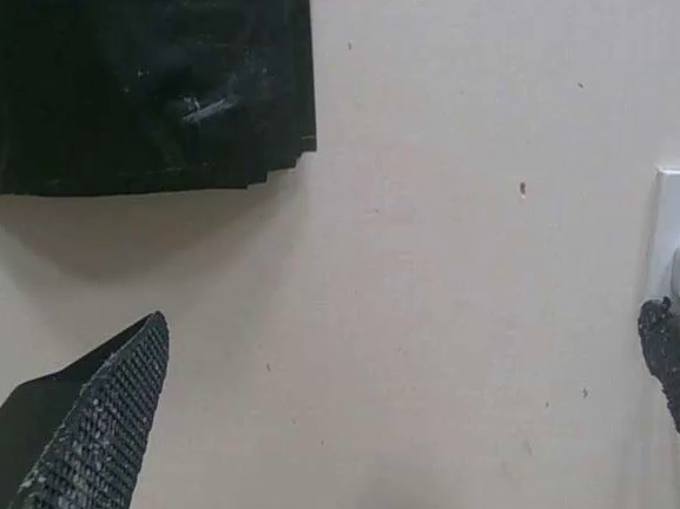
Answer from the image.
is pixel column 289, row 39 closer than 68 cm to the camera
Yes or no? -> yes
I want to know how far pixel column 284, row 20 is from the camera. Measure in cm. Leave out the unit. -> 40.7
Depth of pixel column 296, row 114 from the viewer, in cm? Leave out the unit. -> 42.5
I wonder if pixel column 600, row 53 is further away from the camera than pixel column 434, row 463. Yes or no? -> no
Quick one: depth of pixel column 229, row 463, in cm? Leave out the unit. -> 49.8
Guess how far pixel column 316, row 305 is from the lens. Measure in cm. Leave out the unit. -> 46.5
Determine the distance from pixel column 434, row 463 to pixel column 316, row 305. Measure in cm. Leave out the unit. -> 15.0
